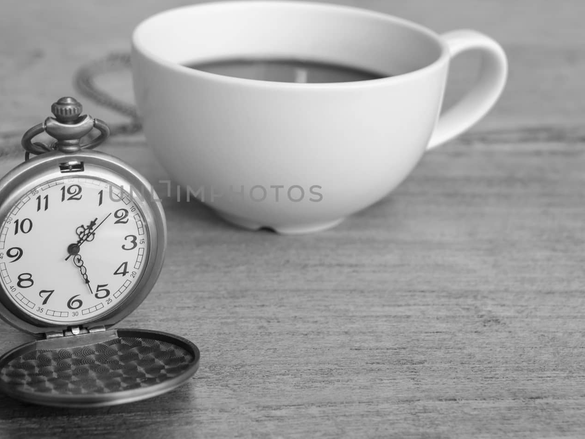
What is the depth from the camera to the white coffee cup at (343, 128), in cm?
53.0
